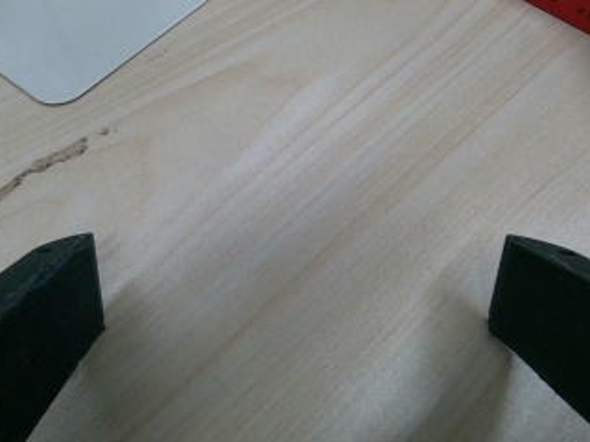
Weighing pixel (321,120) against pixel (550,295) for camera distance, the nearer is pixel (550,295).
The distance separating pixel (517,116) and pixel (183,135) is roughly 10.5 cm.
Measured from the camera, pixel (142,339) is 9.0 cm away.
